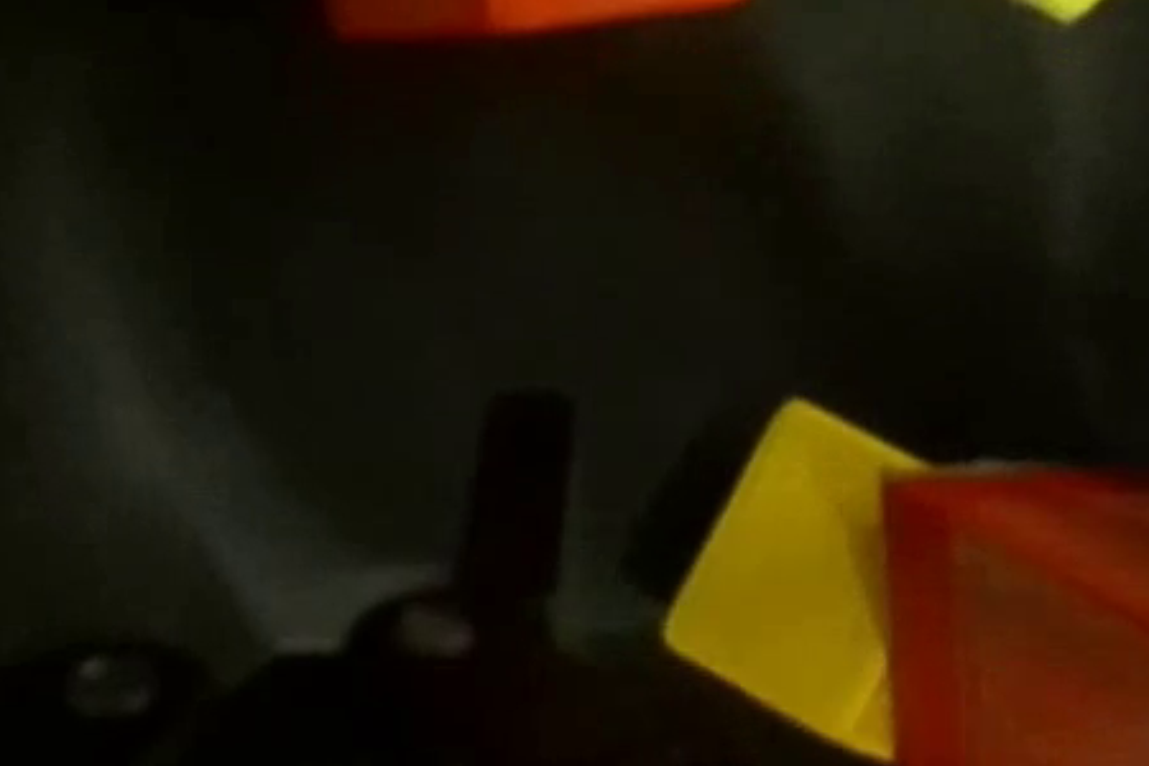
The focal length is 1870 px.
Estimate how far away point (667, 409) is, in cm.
19.1
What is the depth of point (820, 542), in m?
0.187
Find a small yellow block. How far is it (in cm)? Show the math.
Pixel: (774, 621)
Edge pixels: (768, 705), (900, 452)
Apparent size = sqrt((900 - 768)**2 + (705 - 452)**2) = 285 px
Actual size ~ 2.9 cm
Distance = focal length * actual size / apparent size = 1870 * 2.9 / 285 = 19.0 cm
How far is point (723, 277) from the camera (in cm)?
19.0
